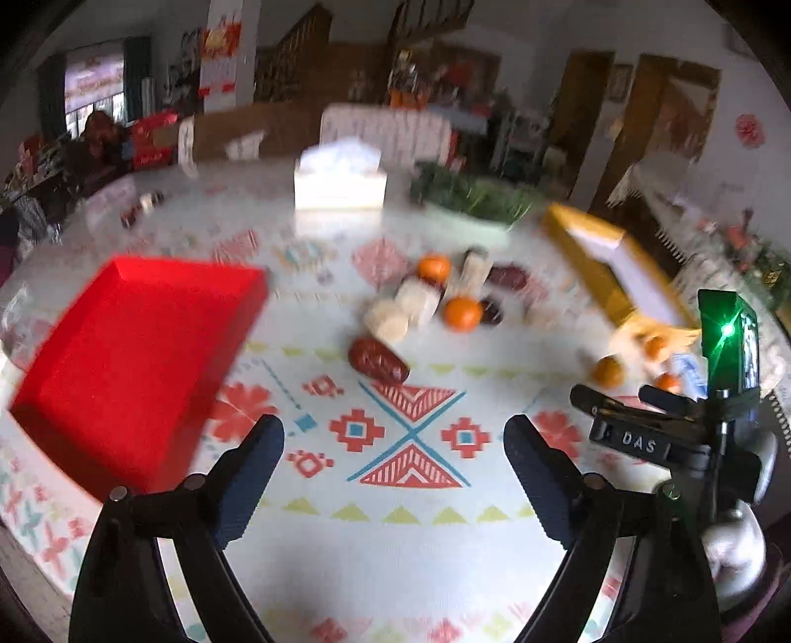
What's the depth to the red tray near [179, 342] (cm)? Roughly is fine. 22 cm
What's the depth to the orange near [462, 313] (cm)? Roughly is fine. 26 cm
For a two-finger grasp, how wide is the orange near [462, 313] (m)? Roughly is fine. 0.03 m
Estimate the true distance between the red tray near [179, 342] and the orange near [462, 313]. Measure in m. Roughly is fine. 0.25 m
